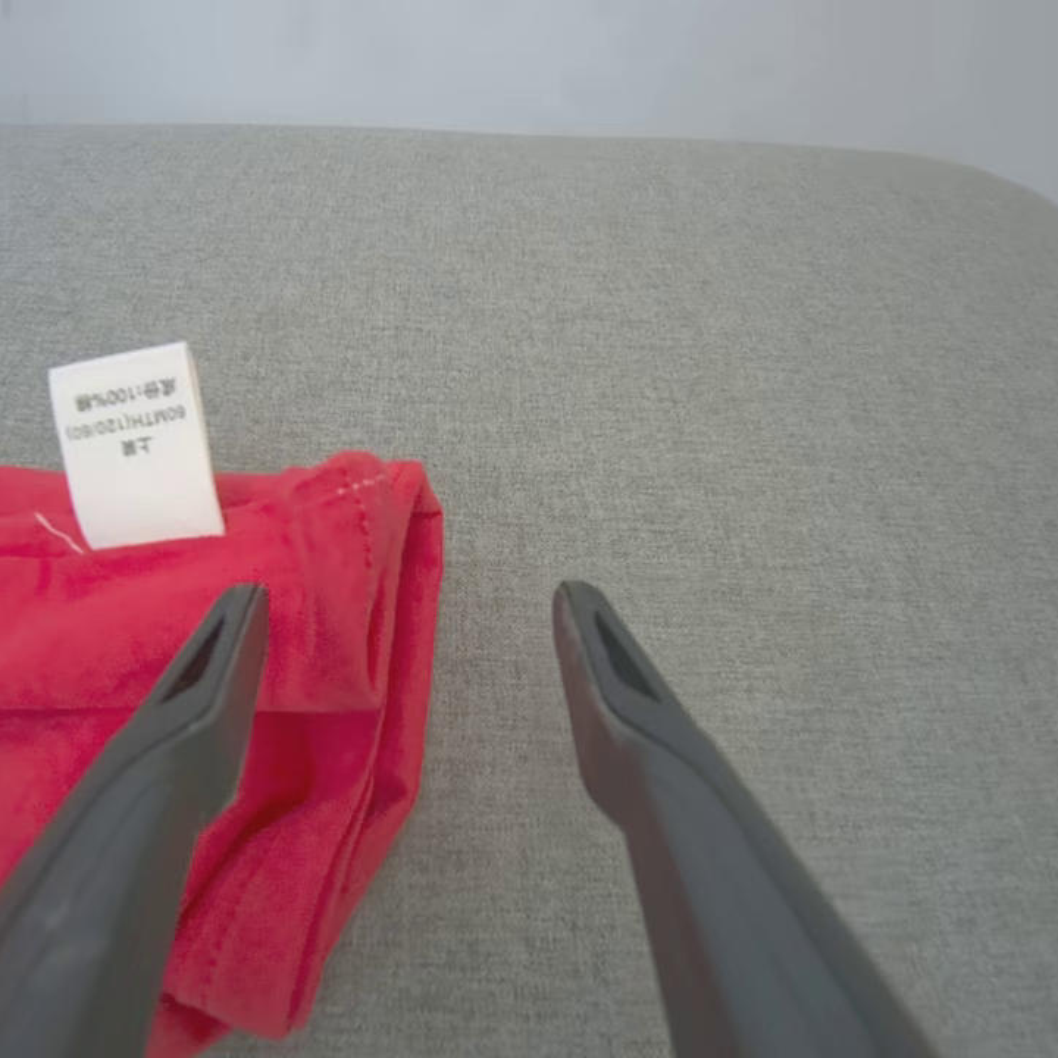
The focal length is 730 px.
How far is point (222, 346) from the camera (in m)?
0.208
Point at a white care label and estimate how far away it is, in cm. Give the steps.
Location: (130, 413)
Endpoints: (117, 355), (152, 541)
Apparent size = sqrt((152 - 117)^2 + (541 - 355)^2) = 189 px
Physical size ≈ 3.3 cm
Depth = focal length * physical size / apparent size = 730 * 3.3 / 189 = 12.7 cm
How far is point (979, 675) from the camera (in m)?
0.161
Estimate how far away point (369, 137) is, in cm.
31.1
